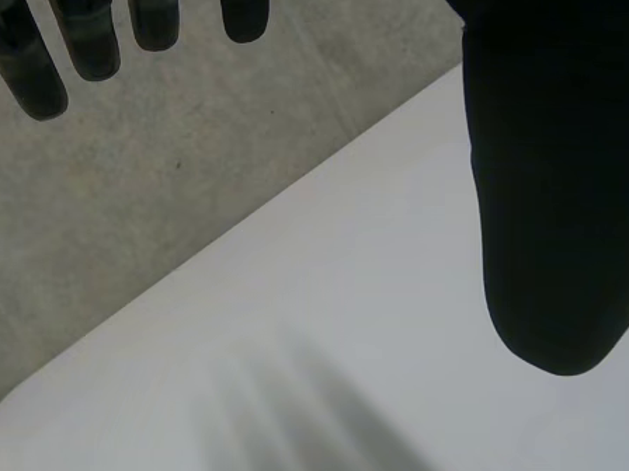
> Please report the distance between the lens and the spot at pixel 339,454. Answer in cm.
Around 28.3 cm.
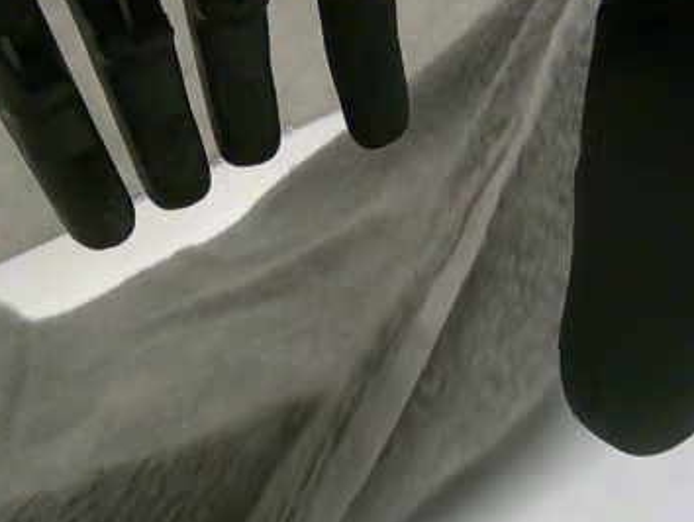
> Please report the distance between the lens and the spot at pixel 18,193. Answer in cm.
Around 66.9 cm.
